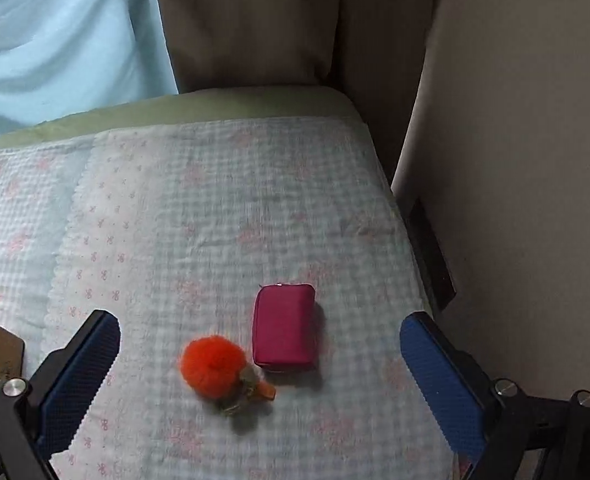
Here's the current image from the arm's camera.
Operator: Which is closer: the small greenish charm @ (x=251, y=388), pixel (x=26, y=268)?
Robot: small greenish charm @ (x=251, y=388)
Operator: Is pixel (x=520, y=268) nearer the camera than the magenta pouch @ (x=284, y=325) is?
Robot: no
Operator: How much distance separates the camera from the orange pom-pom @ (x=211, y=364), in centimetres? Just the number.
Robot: 33.0
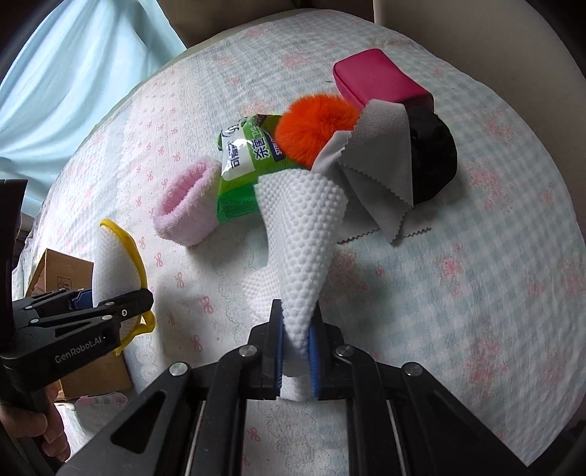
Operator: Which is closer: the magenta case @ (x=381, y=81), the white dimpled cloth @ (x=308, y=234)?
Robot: white dimpled cloth
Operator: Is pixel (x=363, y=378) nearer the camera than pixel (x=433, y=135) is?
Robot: yes
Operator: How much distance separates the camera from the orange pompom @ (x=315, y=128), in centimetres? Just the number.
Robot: 13.7
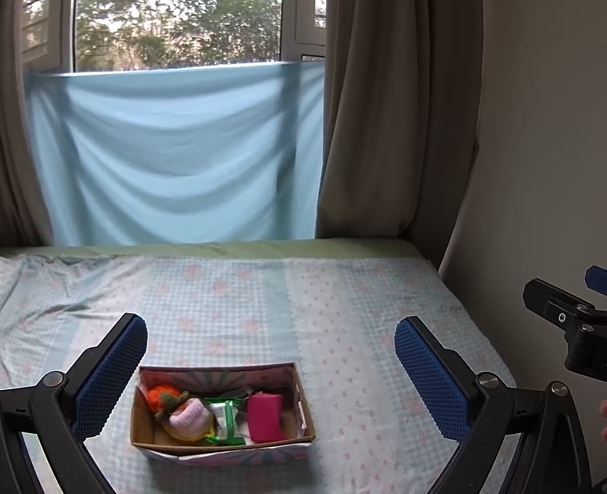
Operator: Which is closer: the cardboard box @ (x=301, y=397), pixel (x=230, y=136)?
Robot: cardboard box @ (x=301, y=397)
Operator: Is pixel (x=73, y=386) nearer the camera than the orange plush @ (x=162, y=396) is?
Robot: yes
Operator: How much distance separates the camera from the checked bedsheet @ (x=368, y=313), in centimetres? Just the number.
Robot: 81.1
